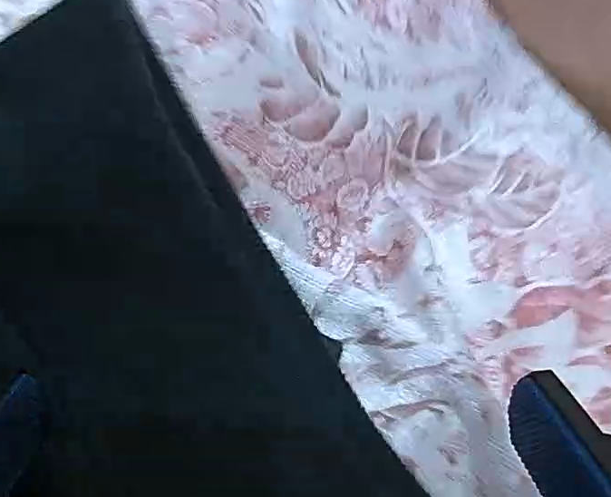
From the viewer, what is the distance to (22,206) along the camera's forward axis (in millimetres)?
124

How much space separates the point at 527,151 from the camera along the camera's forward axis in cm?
18.0

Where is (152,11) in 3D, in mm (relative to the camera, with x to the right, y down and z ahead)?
(-44, -69, 148)

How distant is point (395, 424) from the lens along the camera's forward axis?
0.137 meters

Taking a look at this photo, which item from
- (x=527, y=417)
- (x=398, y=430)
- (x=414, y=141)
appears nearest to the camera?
(x=527, y=417)

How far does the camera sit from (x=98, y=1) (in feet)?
0.472

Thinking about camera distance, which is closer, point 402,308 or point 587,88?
point 402,308

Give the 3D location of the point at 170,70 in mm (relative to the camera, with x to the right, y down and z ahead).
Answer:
(-37, -49, 146)

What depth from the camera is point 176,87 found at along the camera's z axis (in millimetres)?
144

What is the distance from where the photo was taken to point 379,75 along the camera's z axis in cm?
16.9

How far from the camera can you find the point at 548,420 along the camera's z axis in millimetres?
92

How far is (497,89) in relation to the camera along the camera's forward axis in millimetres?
186

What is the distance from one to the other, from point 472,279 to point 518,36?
118 millimetres

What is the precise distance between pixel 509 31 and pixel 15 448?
215 millimetres

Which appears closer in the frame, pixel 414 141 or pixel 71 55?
pixel 71 55

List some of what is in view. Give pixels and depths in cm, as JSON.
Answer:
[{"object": "bedspread", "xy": [376, 130], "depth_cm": 16.5}]

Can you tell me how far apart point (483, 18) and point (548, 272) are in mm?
101

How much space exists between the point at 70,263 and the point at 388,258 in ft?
0.274
